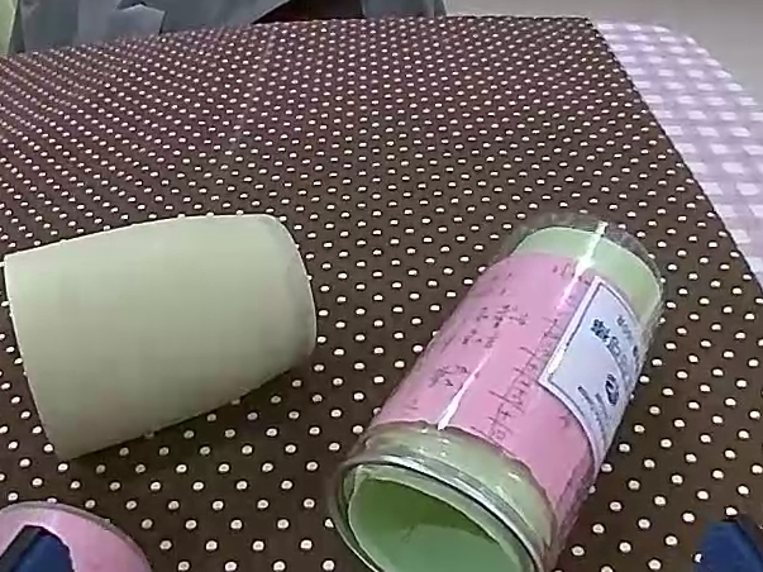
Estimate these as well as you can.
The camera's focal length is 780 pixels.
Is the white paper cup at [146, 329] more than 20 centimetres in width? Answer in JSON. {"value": false}
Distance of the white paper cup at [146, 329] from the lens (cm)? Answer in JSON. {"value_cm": 25.2}
